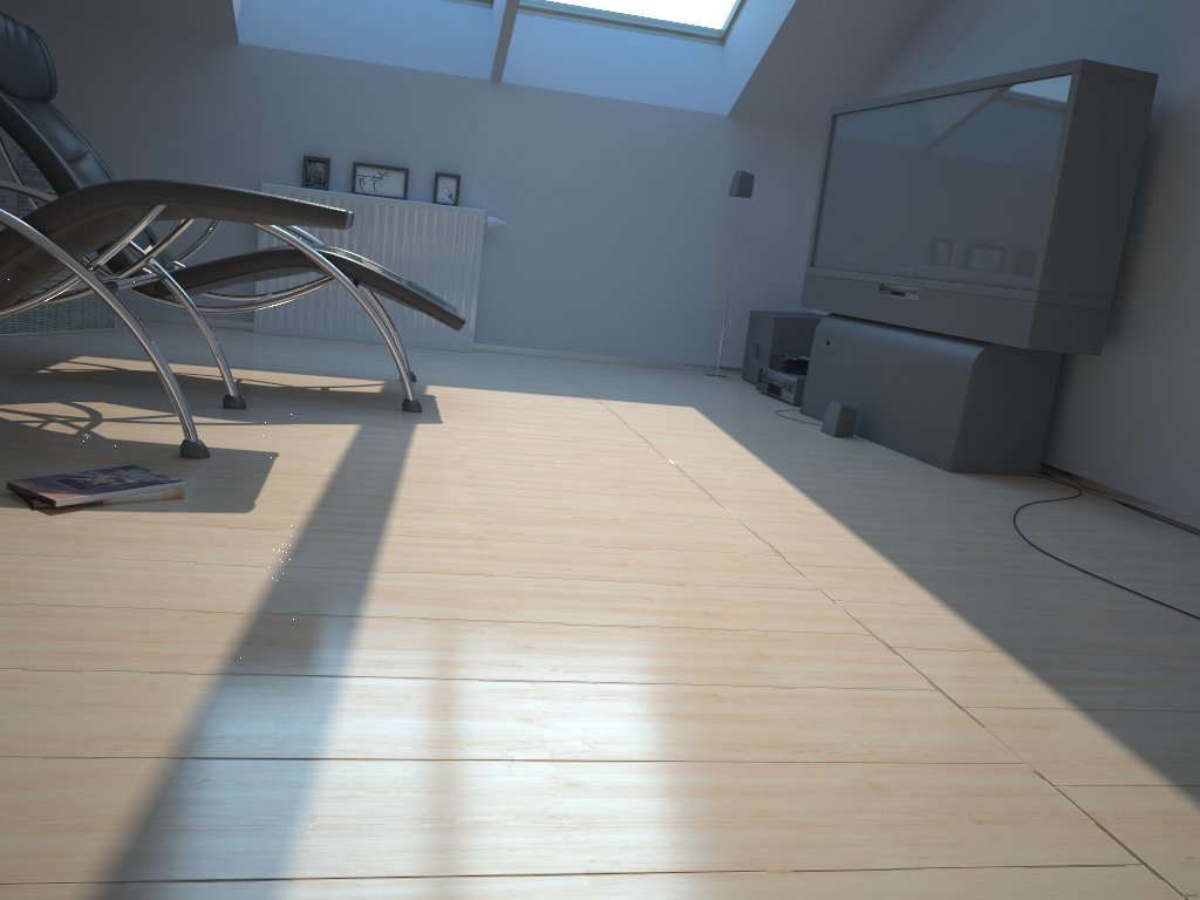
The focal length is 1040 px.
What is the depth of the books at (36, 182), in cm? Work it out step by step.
Edge pixels: (20, 149), (47, 193)
Real size ≈ 24.1 cm
Size in the image = √((47 − 20)² + (193 − 149)²) = 52 px
Depth = focal length × real size ÷ size in the image = 1040 × 24.1 ÷ 52 = 482.0 cm
